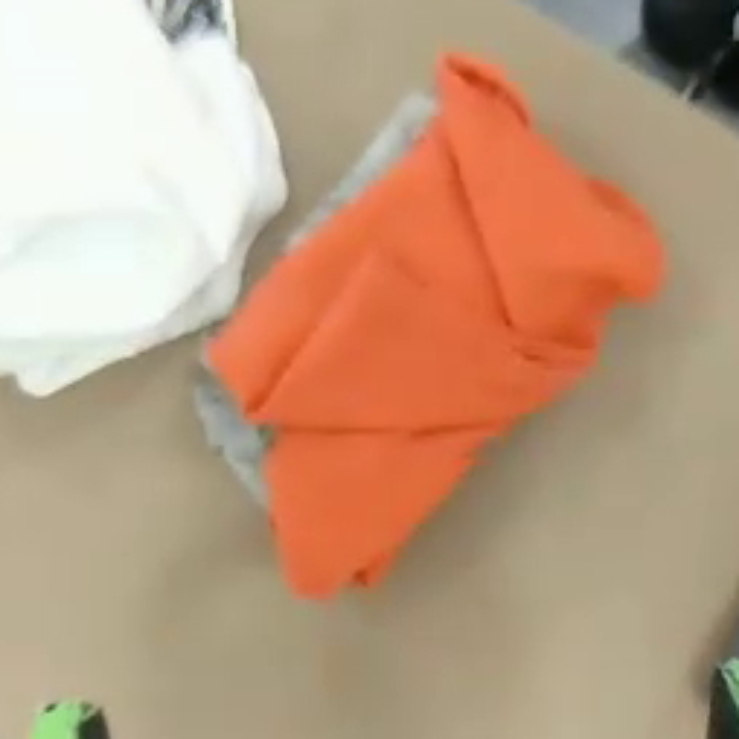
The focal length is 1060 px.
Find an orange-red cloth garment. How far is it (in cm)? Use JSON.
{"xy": [443, 304], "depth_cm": 57.2}
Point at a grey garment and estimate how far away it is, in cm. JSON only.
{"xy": [242, 443], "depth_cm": 62.7}
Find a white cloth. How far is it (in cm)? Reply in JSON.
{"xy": [16, 181], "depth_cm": 49.3}
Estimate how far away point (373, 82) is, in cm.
64.6
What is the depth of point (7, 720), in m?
0.652
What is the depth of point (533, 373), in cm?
58.7
